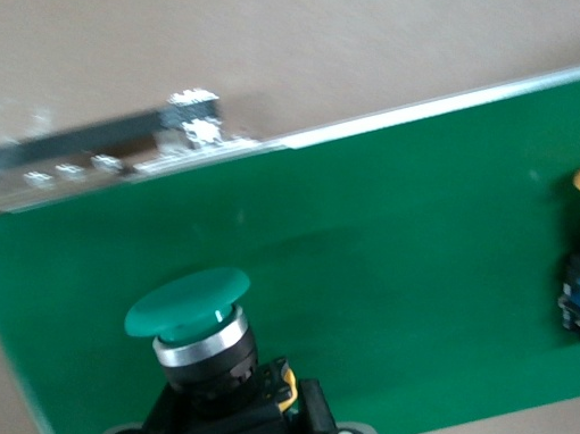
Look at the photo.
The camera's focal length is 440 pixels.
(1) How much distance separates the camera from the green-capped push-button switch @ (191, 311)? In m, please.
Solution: 0.126 m.
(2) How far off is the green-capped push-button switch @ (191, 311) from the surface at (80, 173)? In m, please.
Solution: 0.092 m.
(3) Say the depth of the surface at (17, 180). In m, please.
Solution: 0.177 m.
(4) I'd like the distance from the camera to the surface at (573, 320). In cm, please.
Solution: 19.7 cm.
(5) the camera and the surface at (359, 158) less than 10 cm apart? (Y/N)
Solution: N.
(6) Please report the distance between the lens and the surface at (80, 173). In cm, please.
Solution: 18.0 cm.
